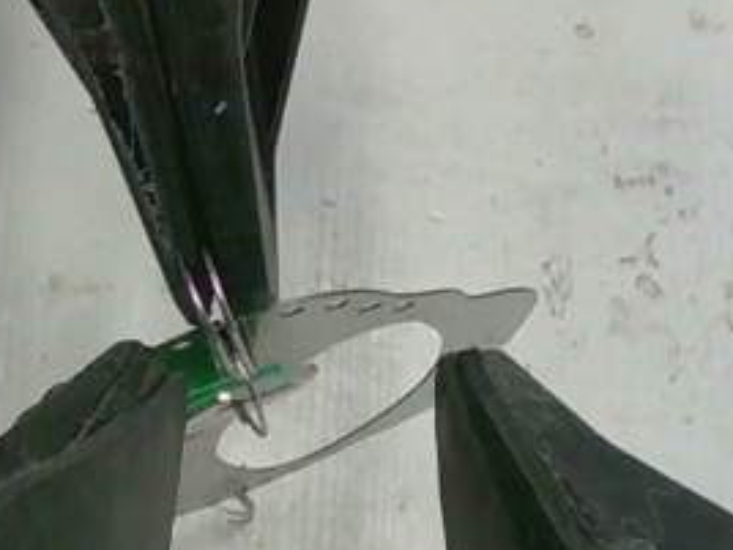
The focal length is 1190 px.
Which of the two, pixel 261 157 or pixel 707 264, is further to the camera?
pixel 707 264

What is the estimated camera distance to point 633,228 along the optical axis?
1.375ft

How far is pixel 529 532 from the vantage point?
0.089 m

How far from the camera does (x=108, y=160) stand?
1.292 ft

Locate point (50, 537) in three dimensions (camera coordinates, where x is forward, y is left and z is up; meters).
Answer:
(0.090, 0.024, -0.020)

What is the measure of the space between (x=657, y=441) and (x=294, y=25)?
24.2 cm

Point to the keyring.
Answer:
(463, 318)

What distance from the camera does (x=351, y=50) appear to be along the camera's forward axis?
1.387 feet

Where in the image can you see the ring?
[225,310]

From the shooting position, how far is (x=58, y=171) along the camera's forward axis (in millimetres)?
390

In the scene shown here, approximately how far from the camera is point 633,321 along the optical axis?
40.7cm

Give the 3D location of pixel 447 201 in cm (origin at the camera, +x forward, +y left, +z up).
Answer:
(41.0, -2.7, 2.6)

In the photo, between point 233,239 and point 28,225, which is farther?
point 28,225

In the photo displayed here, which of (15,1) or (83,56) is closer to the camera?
(83,56)

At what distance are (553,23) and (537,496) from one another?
367mm

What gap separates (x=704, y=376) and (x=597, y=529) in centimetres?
33.2

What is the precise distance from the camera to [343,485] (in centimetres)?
37.2

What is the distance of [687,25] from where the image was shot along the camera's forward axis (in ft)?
1.479

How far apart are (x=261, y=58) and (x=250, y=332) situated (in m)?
0.047
